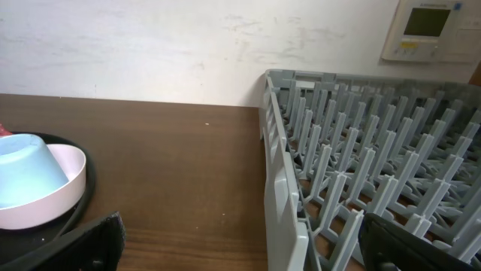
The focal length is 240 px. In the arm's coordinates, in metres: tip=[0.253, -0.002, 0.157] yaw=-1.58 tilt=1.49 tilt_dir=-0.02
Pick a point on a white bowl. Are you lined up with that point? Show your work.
White bowl: at (22, 217)
Going straight down, the gripper lands: below the picture
Gap right in the picture ≈ -0.225 m
Gap up in the picture ≈ 0.116 m
Picture right, in the arm's axes = (cos(yaw), sin(yaw)) = (cos(-1.58), sin(-1.58)) = (-0.009, -1.000)
Picture up, in the arm's axes = (-sin(yaw), cos(yaw)) = (1.000, -0.009)
Move = gap right * picture right + gap up * picture up = -0.225 * (-0.009, -1.000) + 0.116 * (1.000, -0.009) = (0.118, 0.224) m
Target = tip + move = (0.253, -0.002) + (0.118, 0.224) = (0.371, 0.222) m
Distance to move = sqrt(0.118^2 + 0.224^2) = 0.253 m
Lined up (within 0.02 m)? 0.253 >= 0.02, so no
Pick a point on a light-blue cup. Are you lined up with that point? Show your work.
Light-blue cup: at (32, 175)
Going straight down, the gripper lands: below the picture
Gap right in the picture ≈ -0.221 m
Gap up in the picture ≈ 0.142 m
Picture right, in the arm's axes = (cos(yaw), sin(yaw)) = (cos(-1.58), sin(-1.58)) = (-0.009, -1.000)
Picture up, in the arm's axes = (-sin(yaw), cos(yaw)) = (1.000, -0.009)
Move = gap right * picture right + gap up * picture up = -0.221 * (-0.009, -1.000) + 0.142 * (1.000, -0.009) = (0.144, 0.220) m
Target = tip + move = (0.253, -0.002) + (0.144, 0.220) = (0.397, 0.218) m
Distance to move = sqrt(0.144^2 + 0.220^2) = 0.263 m
Lined up (within 0.02 m)? 0.263 >= 0.02, so no
